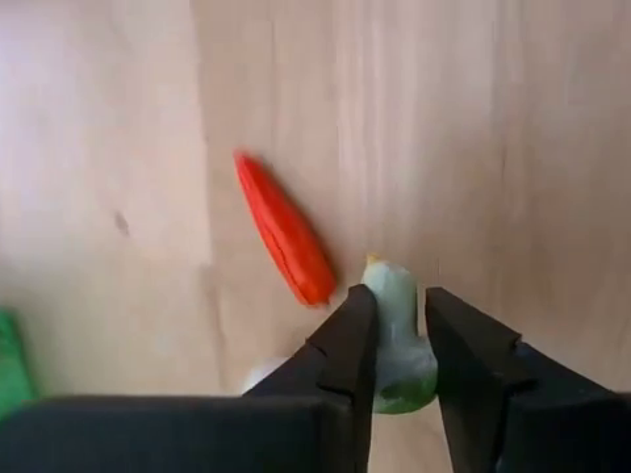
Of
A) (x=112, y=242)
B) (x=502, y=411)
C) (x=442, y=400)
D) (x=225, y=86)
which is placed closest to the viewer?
(x=502, y=411)

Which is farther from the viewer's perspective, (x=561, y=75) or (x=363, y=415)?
(x=561, y=75)

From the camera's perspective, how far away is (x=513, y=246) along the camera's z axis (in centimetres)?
12.3

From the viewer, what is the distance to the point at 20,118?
174 mm

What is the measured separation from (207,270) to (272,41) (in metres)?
0.081

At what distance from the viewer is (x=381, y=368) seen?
90mm

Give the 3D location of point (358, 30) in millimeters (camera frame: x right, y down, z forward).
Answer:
(13, -62, 128)

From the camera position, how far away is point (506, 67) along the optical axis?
11.6cm

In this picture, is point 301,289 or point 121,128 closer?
point 301,289

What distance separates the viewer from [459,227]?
0.416ft

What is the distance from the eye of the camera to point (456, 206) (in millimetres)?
126

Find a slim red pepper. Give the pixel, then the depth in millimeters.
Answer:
[287,247], 135 millimeters

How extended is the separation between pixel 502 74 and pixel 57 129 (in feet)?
0.520

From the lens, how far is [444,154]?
12.5 cm

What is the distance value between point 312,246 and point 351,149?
1.30 inches

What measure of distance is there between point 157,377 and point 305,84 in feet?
0.406

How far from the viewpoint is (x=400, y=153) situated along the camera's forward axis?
0.425 ft

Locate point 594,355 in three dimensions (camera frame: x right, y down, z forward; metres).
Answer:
(0.084, 0.036, 0.119)
